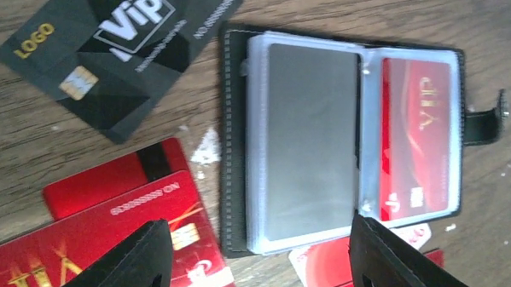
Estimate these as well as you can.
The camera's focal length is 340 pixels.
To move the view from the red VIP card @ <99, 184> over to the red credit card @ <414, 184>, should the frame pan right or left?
right

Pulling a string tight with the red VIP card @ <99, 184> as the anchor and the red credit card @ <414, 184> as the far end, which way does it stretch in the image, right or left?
right

